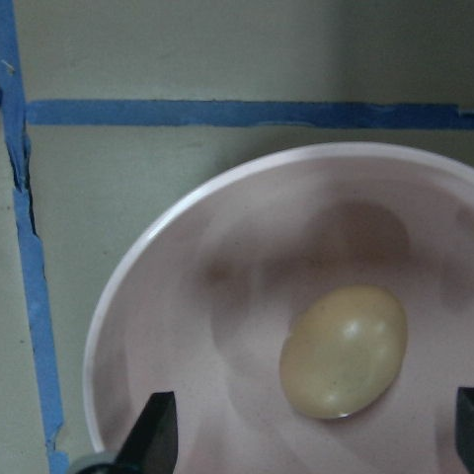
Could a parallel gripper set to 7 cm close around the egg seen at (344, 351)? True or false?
True.
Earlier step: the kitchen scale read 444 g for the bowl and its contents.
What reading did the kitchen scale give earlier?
444 g
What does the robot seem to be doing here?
Possibly reaching to pick something from a bowl
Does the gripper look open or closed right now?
The gripper looks open, with its dark fingers wide apart.
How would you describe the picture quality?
Dim and slightly soft
